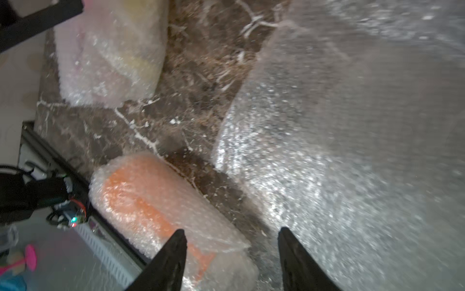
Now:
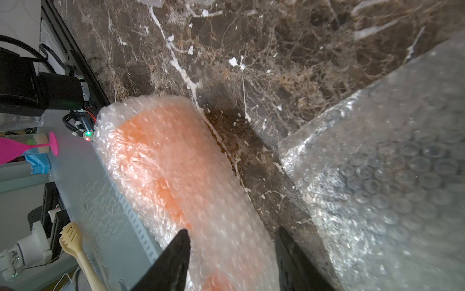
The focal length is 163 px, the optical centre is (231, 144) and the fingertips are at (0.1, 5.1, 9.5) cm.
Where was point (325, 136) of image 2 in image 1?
[226, 138]
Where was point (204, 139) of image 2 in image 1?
[165, 170]
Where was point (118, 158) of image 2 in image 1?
[108, 198]
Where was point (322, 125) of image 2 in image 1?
[223, 133]
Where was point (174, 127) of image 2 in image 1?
[142, 167]
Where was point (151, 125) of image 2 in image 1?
[127, 170]
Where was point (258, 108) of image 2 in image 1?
[194, 141]
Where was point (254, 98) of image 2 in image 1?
[190, 136]
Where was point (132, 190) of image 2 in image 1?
[120, 216]
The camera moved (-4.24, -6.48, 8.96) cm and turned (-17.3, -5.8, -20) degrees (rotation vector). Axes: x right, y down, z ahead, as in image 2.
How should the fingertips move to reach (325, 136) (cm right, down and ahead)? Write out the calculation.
In image 1: (226, 138)
Lens distortion: small
Without the rotation = (226, 138) rotated by (17.3, 5.8, 20) degrees = (254, 89)
Parallax in x = 254 - 325 = -71 px
Pixels from centre = 254 - 231 = 23 px
Depth = (focal length * move right - pixels from centre * move ahead) / parallax = (163 * (-4.24) - 23 * 8.96) / (-71) = (-691.12 - 206.08) / (-71) = -897.2 / (-71) = 12.6 cm
Right of the camera = (x - centre x) * depth / focal length = (325 - 231) * 12.6 / 163 = 7.3 cm
Down from the camera = (y - centre y) * depth / focal length = (136 - 144) * 12.6 / 163 = -0.6 cm
From the fingertips = (right, down, depth) - fingertips = (7.3, -0.6, 12.6) - (0.1, 5.1, 9.5) = (7.2, -5.7, 3.1) cm
Would the fingertips close on that exact spot? no
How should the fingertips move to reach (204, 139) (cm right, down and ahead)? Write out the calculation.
In image 1: (165, 170)
Lens distortion: small, but non-square pixels can throw off triangulation
Estimated depth ~ 15.5 cm
Right of the camera = (x - centre x) * depth / focal length = (204 - 231) * 15.5 / 163 = -2.6 cm
Down from the camera = (y - centre y) * depth / focal length = (139 - 144) * 15.5 / 163 = -0.5 cm
From the fingertips = (right, down, depth) - fingertips = (-2.6, -0.5, 15.5) - (0.1, 5.1, 9.5) = (-2.7, -5.6, 6.0) cm
Would the fingertips close on that exact spot? no
